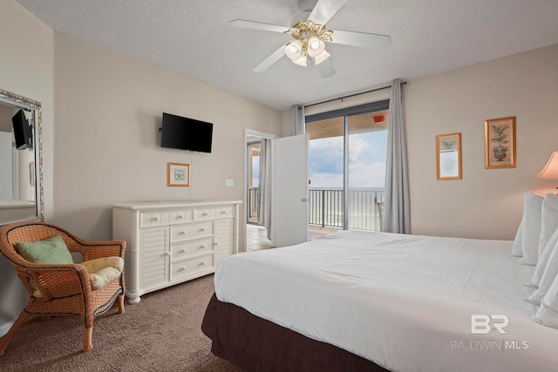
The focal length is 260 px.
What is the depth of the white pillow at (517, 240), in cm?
181.3
